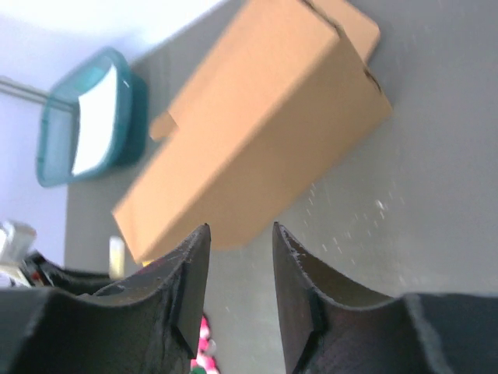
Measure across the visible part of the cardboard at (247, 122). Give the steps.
True span: about 25.4 cm
Endpoints: (124, 237), (345, 33)
Apparent span = sqrt((345 - 124)^2 + (237 - 33)^2) = 301 px
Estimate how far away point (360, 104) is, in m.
0.280
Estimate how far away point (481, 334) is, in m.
0.031
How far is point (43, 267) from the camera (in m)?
0.354
